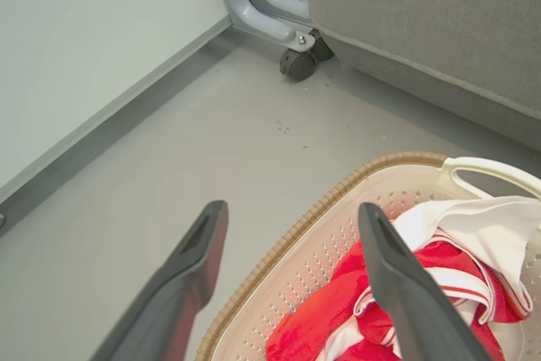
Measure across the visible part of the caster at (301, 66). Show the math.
Real span ≈ 6.6 cm
Edge pixels: (279, 64), (315, 68)
Apparent span = √((315 - 279)² + (68 - 64)²) = 36 px
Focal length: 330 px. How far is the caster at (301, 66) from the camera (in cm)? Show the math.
Depth = focal length × real span / apparent span = 330 × 6.6 / 36 = 60.5 cm
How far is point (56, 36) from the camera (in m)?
0.467
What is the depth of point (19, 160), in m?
0.515
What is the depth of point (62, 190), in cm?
59.7
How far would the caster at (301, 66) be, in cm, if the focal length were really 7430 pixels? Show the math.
Depth = focal length × real span / apparent span = 7430 × 6.6 / 36 = 1362.2 cm
